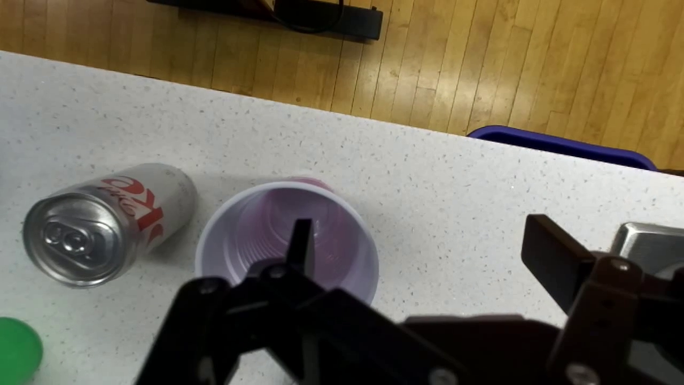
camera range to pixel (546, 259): 14.1 cm
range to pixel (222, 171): 31.4 cm
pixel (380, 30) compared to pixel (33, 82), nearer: pixel (33, 82)
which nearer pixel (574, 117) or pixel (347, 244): pixel (347, 244)
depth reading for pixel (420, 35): 112.0 cm
